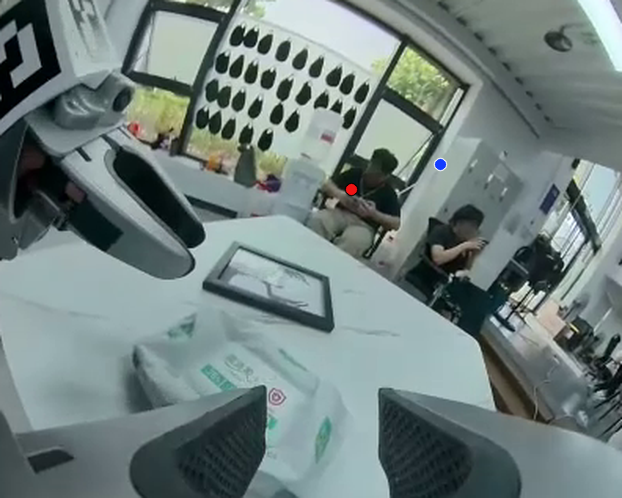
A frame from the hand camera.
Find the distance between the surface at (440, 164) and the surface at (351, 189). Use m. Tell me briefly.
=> approx 1.29 m
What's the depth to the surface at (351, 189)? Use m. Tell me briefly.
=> I'd estimate 1.89 m.
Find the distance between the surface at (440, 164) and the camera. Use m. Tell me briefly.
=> Around 2.37 m.
